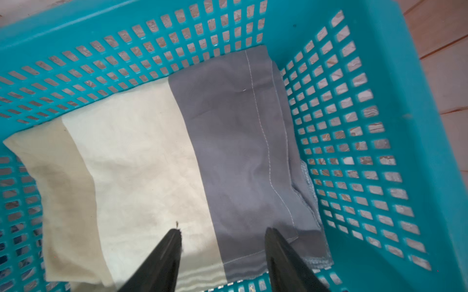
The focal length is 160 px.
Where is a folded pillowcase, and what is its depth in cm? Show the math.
Location: (177, 164)
Edges: (42, 228), (299, 154)
Size in the image = √((299 − 42)² + (228 − 154)²) = 267 px
Actual size ≈ 26.0 cm
Distance = focal length × actual size ÷ size in the image = 160 × 26.0 ÷ 267 = 15.6 cm
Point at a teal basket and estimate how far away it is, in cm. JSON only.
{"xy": [379, 76], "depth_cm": 9.7}
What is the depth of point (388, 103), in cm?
9.7
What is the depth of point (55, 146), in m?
0.165
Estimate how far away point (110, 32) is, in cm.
11.1
